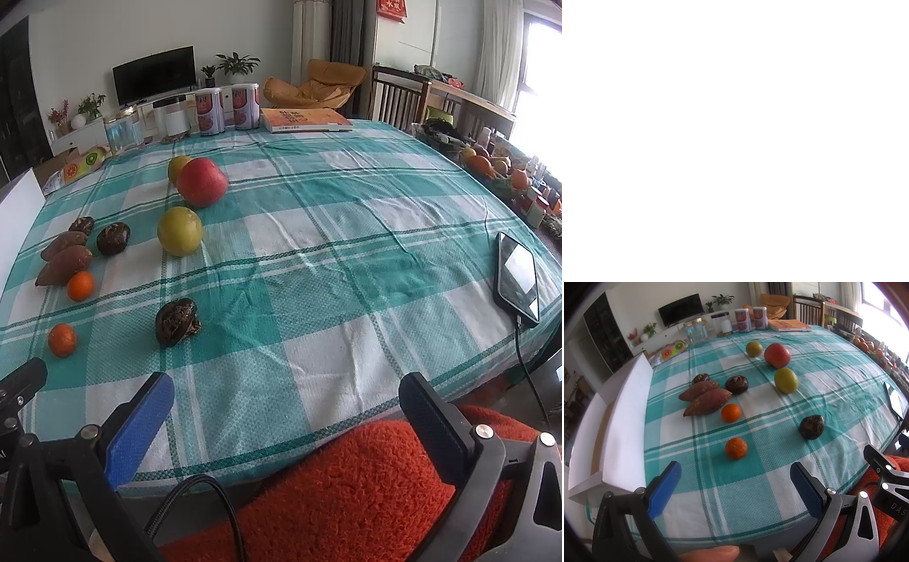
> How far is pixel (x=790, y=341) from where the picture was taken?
Roughly 0.403 m from the viewpoint.
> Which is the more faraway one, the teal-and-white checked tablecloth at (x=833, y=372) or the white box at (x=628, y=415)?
It would be the teal-and-white checked tablecloth.
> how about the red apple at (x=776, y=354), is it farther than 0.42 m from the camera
No
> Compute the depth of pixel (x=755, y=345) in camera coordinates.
Somewhere near 0.324 m.
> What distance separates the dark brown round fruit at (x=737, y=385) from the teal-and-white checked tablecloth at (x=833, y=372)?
About 0.280 m.
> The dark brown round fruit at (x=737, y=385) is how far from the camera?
Maybe 0.259 m.
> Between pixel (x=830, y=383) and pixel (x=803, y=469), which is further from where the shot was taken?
My answer is pixel (x=830, y=383).
